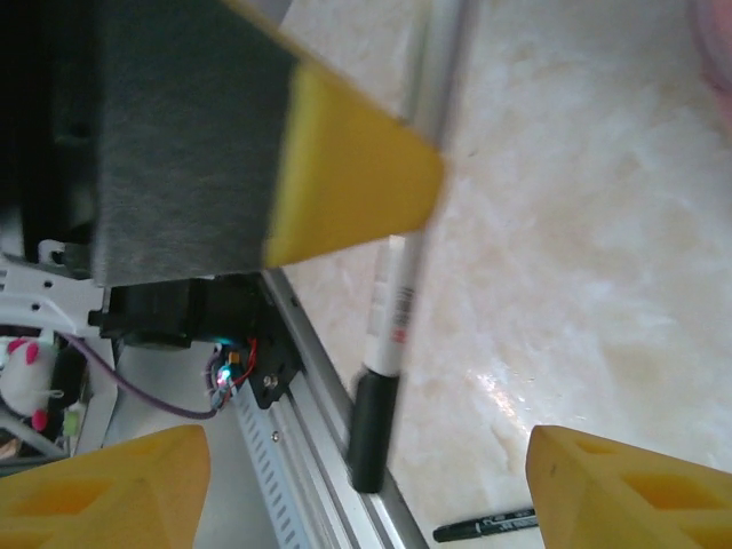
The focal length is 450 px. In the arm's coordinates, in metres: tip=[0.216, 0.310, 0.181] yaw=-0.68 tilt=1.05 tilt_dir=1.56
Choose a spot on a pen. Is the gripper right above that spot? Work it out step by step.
Pen: at (522, 519)
Spot straight below the gripper: (641, 428)
Error right in the picture ≈ -0.062 m
Error up in the picture ≈ -0.045 m
Picture right, in the arm's axes = (cos(yaw), sin(yaw)) = (cos(-0.68), sin(-0.68)) = (0.778, -0.629)
Picture up, in the arm's axes = (-sin(yaw), cos(yaw)) = (0.629, 0.778)
Move = error right × picture right + error up × picture up = -0.062 × (0.778, -0.629) + (-0.045) × (0.629, 0.778) = (-0.077, 0.004) m
New position = tip + move = (0.216, 0.310) + (-0.077, 0.004) = (0.139, 0.314) m
Length of the move = √((-0.077)² + 0.004²) = 0.077 m
Lined up (within 0.02 m)? 0.077 ≥ 0.02, so no
